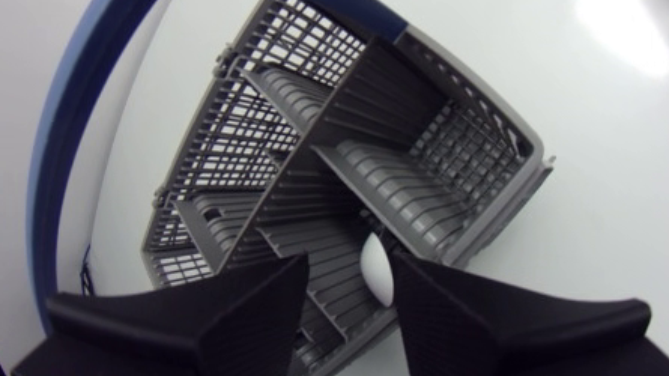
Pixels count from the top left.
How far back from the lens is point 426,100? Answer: Estimated at 18.0 cm.
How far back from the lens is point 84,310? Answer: Estimated at 4.0 cm.
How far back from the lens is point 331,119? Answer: Estimated at 13.6 cm.
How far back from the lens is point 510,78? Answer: Estimated at 19.4 cm.
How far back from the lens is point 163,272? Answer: Estimated at 22.5 cm.
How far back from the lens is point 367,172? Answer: Estimated at 14.6 cm.
